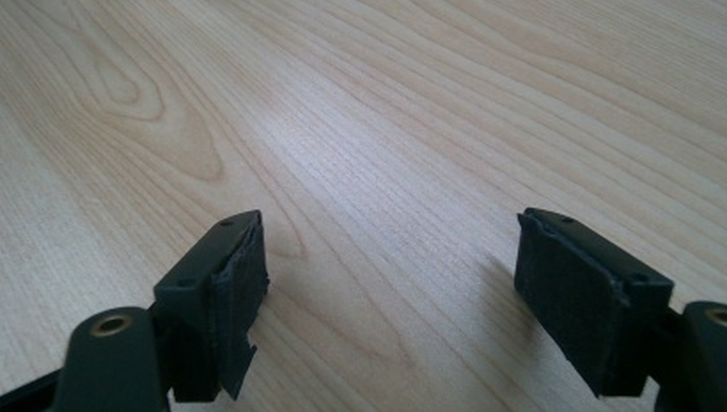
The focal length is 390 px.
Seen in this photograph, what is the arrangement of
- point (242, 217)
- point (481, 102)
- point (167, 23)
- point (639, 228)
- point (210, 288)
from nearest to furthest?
point (210, 288) < point (242, 217) < point (639, 228) < point (481, 102) < point (167, 23)

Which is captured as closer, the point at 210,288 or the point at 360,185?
the point at 210,288

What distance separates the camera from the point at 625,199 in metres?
0.12

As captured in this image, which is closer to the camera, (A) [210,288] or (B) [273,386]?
(A) [210,288]

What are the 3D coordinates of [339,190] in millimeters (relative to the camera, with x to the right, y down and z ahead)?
(-8, -5, 121)

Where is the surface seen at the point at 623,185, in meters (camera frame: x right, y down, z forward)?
(0.083, -0.007, 0.123)

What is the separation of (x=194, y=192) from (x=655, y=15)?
202mm

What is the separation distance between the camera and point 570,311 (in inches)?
2.87

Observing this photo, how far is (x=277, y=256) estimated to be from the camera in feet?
0.36

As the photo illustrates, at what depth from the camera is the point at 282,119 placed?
0.14 m

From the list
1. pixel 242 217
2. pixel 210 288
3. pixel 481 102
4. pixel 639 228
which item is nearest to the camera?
pixel 210 288

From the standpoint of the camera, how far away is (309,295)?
0.341 feet

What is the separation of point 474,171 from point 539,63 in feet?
0.20

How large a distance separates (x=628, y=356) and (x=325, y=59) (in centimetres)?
13.4

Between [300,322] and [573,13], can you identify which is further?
[573,13]

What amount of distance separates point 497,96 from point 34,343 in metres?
0.16

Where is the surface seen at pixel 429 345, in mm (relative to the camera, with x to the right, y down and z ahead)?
(17, 35, 98)

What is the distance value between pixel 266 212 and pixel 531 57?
0.391 feet

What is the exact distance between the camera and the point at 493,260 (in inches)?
4.32

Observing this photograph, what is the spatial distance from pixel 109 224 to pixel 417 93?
111mm

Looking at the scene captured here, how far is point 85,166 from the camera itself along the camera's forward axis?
0.409 feet

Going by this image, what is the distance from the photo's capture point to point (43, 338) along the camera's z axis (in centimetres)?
9.7

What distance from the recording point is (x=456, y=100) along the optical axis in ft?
0.46
